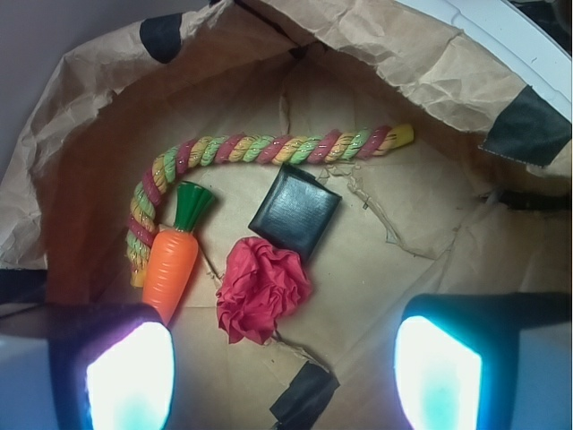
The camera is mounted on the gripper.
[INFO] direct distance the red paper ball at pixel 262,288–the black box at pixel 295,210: 5.0 centimetres
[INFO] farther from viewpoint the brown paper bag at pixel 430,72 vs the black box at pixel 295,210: The black box
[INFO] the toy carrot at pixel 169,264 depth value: 18.9 centimetres
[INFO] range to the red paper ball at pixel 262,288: 16.4 centimetres
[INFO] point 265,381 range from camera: 19.4 centimetres
